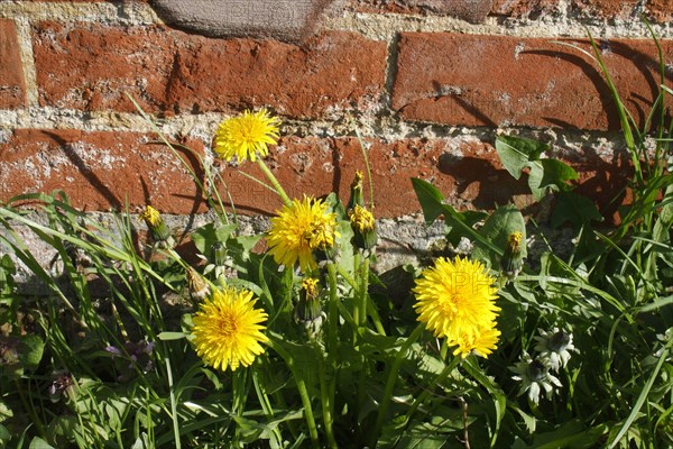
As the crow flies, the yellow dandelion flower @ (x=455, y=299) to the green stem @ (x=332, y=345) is eight centimetres.
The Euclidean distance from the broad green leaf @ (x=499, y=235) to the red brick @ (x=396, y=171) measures seven centimetres.
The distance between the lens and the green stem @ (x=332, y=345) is fifty-four centimetres.
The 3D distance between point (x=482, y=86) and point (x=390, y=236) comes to ten centimetres.
